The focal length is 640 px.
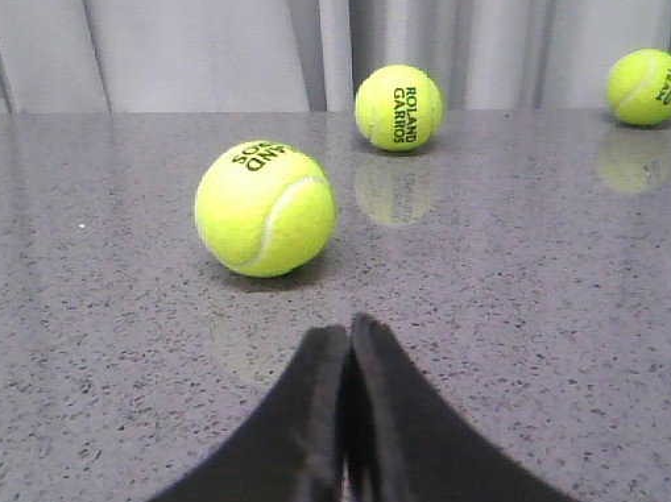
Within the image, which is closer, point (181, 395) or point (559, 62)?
point (181, 395)

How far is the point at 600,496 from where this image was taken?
0.20 meters

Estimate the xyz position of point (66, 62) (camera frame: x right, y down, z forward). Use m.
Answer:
(-0.260, -0.182, 0.625)

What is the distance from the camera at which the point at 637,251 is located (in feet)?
1.16

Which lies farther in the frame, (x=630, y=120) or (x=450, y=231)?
(x=630, y=120)

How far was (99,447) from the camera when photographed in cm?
22.9

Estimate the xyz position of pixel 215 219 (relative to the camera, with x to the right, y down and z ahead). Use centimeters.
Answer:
(-5.6, -1.5, 30.4)

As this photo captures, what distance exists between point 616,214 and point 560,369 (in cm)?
17.5

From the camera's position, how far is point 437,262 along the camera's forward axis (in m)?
0.34

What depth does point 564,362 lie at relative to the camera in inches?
10.39

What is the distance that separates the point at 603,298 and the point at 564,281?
22mm

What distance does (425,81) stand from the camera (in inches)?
19.36

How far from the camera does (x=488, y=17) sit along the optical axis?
0.61 m

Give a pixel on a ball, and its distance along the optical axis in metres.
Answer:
(264, 210), 0.296 metres

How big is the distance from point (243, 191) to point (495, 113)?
1.300 feet

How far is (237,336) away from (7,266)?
15.0cm

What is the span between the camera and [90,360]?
0.898 feet

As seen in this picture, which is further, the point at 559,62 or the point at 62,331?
the point at 559,62
